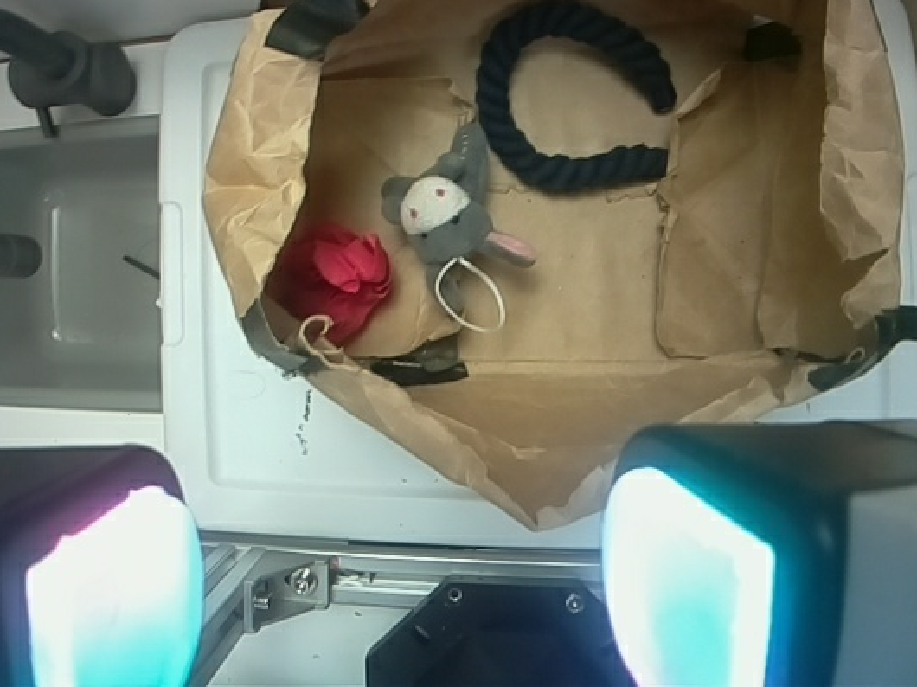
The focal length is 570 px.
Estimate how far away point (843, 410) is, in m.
0.273
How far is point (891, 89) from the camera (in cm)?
17.3
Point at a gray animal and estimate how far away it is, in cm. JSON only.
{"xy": [440, 203], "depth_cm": 25.0}
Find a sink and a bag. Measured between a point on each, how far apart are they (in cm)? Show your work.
Sink: at (59, 272), depth ≈ 36.5 cm
Bag: at (580, 454), depth ≈ 18.6 cm
Difference across the image ≈ 28.1 cm
Depth difference = 36.5 - 18.6 = 17.9 cm
Distance = √(difference across the image² + depth difference²) = √(28.1² + 17.9²) = 33.3 cm
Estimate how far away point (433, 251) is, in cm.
25.9
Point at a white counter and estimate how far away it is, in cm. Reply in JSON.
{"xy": [250, 430], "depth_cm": 31.6}
